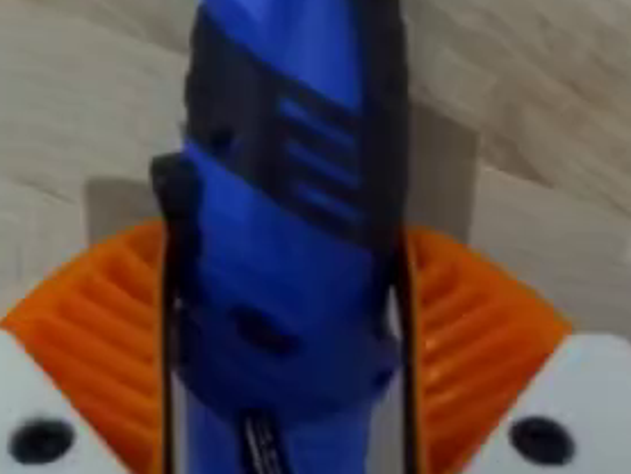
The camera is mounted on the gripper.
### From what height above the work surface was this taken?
7.4in

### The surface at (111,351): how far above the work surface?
3.8in

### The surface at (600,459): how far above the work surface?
4.7in

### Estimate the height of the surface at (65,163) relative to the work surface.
0.0in

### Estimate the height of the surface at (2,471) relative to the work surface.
4.8in

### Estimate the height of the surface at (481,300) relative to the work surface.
3.3in

